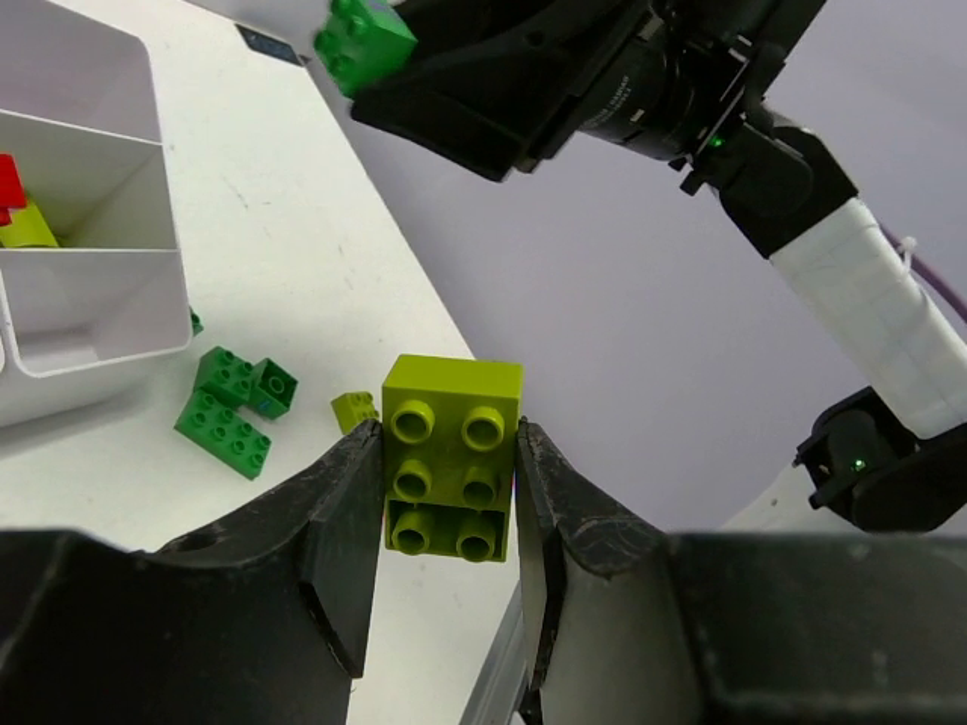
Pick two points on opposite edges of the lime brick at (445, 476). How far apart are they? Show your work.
Actual span ≈ 5.0 cm
Edges: (439, 555), (455, 358)
Span in pixels = √((455 − 439)² + (555 − 358)²) = 198 px
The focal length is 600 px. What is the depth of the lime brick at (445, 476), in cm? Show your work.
Distance = focal length × actual span ÷ span in pixels = 600 × 5.0 ÷ 198 = 15.2 cm
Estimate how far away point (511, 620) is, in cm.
59.5
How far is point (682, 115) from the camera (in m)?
0.314
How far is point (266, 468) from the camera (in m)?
0.421
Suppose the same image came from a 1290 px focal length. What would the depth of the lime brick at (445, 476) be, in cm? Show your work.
Distance = focal length × actual span ÷ span in pixels = 1290 × 5.0 ÷ 198 = 32.6 cm
